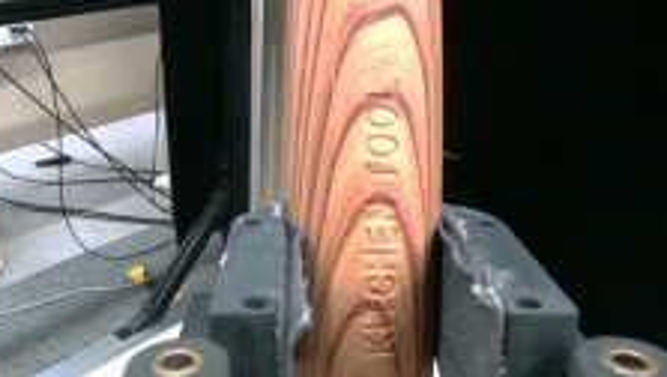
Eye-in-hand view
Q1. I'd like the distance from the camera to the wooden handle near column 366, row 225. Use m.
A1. 0.102

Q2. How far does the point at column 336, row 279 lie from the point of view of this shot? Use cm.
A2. 10.4

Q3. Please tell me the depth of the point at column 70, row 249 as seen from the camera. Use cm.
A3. 183.2

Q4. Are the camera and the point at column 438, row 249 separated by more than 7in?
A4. no

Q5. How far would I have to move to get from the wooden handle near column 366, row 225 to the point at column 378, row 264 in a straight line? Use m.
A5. 0.007

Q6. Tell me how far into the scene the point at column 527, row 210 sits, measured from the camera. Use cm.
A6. 117.2

